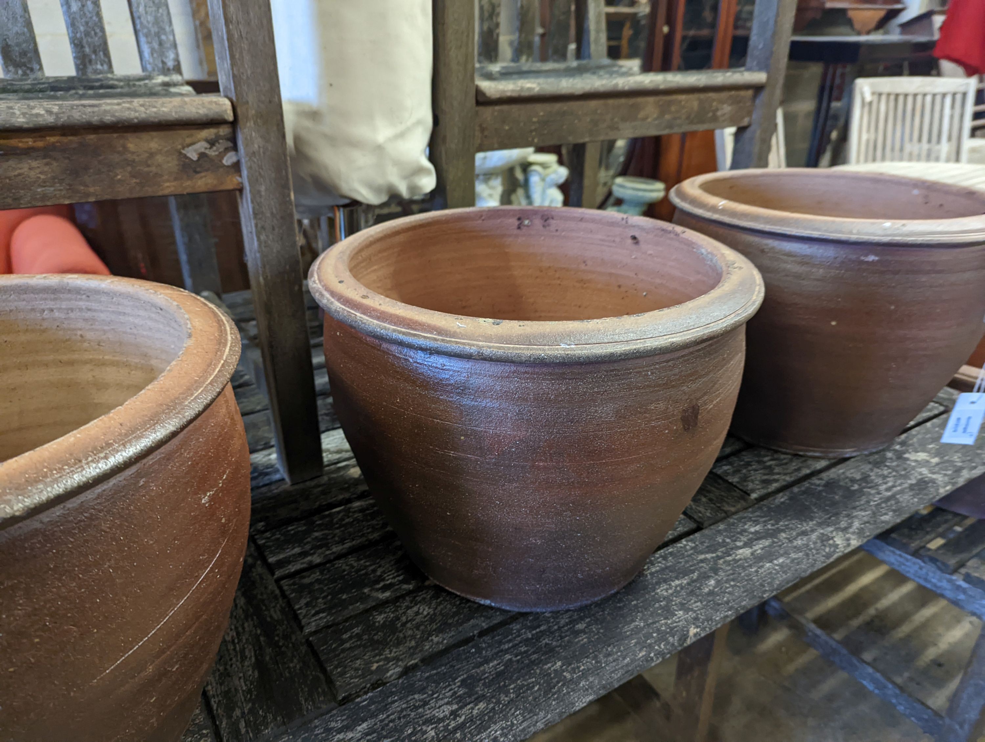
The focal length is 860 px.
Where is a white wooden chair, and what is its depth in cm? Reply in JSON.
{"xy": [910, 119], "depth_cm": 323.5}
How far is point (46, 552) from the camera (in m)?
0.849
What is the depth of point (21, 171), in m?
1.241
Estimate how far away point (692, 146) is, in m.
4.034
